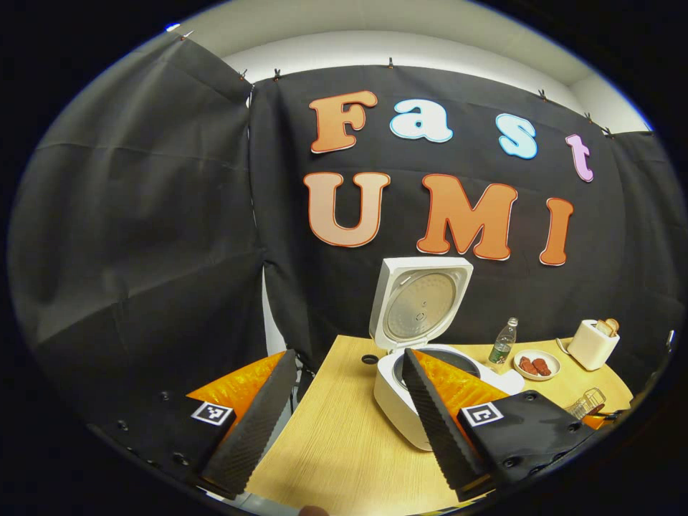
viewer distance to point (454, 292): 49.1 cm
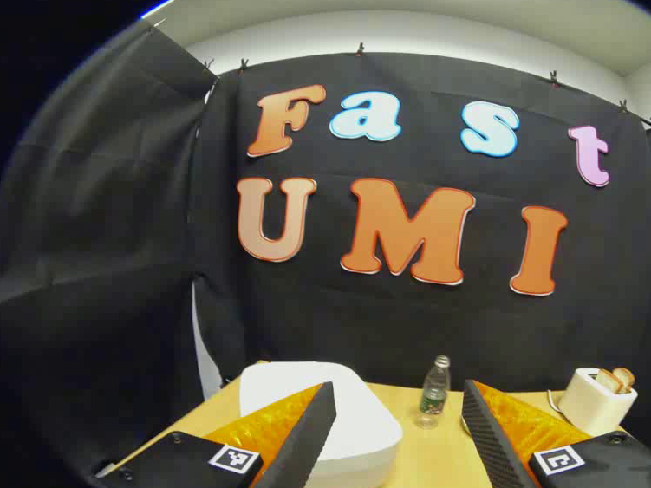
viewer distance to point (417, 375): 74.4 cm
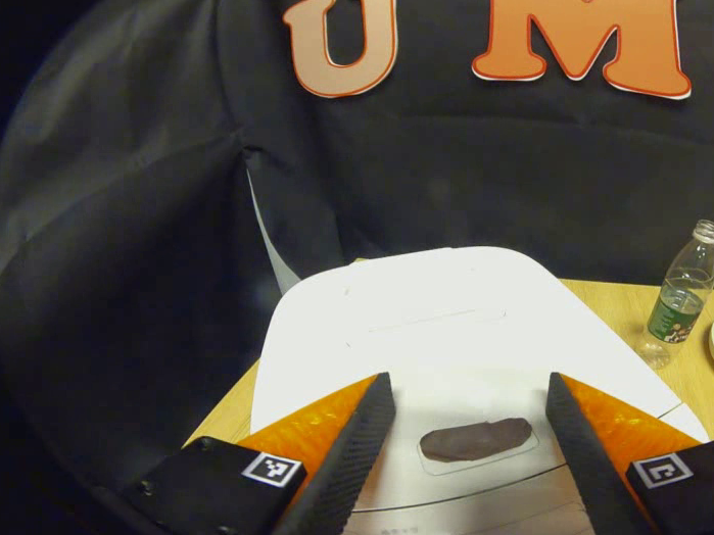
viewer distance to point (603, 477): 5.5 cm
